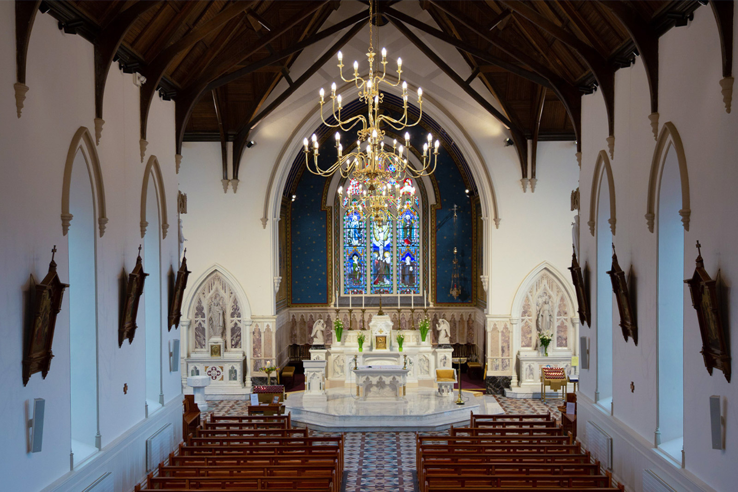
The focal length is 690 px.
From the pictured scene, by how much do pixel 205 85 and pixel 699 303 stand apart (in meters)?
8.74

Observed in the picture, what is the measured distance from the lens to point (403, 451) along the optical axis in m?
12.2

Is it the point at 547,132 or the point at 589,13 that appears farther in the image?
the point at 547,132

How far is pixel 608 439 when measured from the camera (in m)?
10.1

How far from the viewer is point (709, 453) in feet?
22.3

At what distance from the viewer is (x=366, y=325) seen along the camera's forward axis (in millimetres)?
19984

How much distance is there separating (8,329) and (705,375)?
22.1 ft

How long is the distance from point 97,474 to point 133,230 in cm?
343

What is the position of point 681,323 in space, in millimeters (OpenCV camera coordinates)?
(3822, 948, 8422)

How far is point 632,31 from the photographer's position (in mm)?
8281

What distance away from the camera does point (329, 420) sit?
550 inches

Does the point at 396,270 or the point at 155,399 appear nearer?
the point at 155,399

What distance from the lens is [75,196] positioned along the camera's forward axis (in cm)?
846

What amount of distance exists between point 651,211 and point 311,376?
9.34 m

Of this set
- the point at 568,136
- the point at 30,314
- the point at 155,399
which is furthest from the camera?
the point at 568,136

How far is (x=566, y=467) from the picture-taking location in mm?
8430

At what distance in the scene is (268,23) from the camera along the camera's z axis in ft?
40.5

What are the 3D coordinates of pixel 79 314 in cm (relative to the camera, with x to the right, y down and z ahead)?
(-362, 86, 860)

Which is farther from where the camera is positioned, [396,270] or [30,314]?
[396,270]

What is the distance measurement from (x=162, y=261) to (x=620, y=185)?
722cm

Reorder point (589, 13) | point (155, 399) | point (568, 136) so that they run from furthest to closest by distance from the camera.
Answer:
point (568, 136), point (155, 399), point (589, 13)

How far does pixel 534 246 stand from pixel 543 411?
4.08 m

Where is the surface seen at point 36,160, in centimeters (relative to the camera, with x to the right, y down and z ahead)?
(-335, -86, 693)
